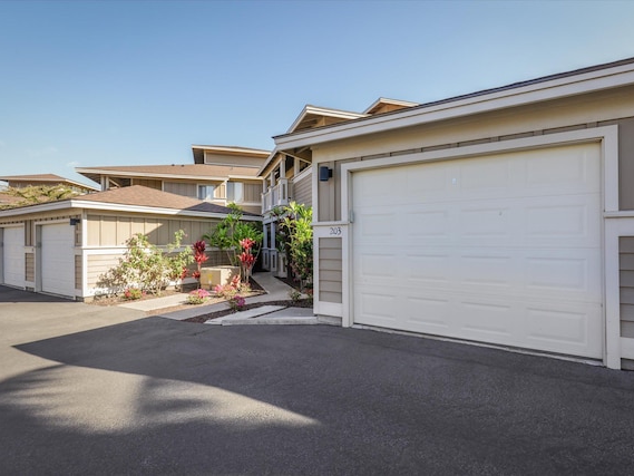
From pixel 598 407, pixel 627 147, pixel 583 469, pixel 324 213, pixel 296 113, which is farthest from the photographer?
pixel 296 113

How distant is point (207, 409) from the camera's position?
2898 mm

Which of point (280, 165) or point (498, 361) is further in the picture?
point (280, 165)

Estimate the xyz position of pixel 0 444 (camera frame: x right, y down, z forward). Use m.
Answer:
(-2.39, 1.56, 2.46)

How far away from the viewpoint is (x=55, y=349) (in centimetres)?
488

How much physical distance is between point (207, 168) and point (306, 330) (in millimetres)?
19171

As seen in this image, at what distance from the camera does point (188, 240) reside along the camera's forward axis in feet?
38.0

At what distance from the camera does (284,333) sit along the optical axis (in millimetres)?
5316

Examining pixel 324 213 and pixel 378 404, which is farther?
pixel 324 213

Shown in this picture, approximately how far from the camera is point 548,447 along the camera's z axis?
2244 mm

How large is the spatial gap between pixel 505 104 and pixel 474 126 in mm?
478

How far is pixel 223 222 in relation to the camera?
12.2m

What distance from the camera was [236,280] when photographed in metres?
9.96

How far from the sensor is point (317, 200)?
573cm

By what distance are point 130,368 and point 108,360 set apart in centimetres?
58

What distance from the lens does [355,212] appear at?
5431 millimetres

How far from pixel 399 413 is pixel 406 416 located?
7 cm

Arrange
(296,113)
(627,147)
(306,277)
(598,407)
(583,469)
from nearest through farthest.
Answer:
1. (583,469)
2. (598,407)
3. (627,147)
4. (306,277)
5. (296,113)

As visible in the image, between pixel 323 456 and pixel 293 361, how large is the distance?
1889 mm

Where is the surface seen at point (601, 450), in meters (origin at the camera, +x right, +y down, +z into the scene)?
(1.93, 1.45, 2.20)

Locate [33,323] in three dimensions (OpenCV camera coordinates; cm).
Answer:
(-576, 174, 661)

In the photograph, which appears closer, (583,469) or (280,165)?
(583,469)

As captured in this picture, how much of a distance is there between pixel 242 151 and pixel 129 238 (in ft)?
53.5
